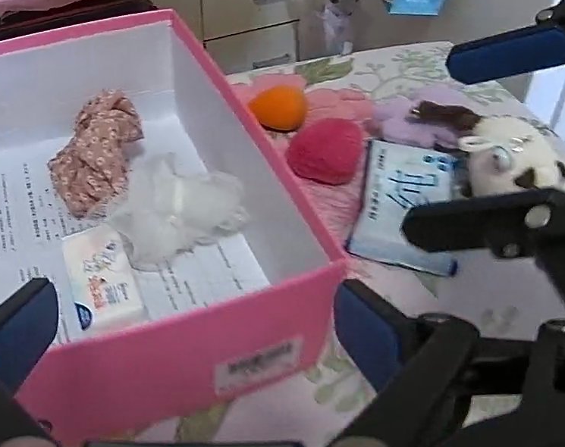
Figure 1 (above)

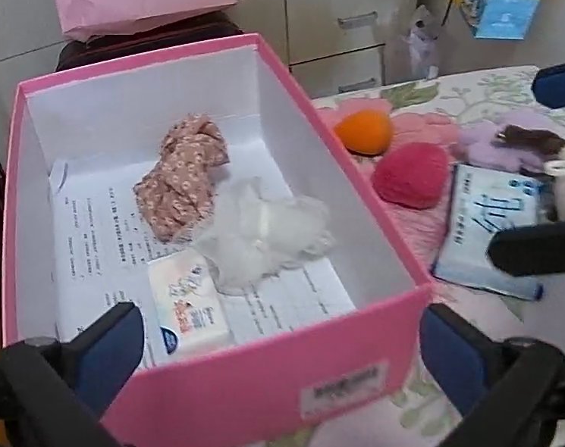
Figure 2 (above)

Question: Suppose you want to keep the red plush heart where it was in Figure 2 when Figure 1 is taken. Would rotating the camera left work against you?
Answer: no

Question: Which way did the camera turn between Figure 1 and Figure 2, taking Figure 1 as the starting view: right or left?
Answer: left

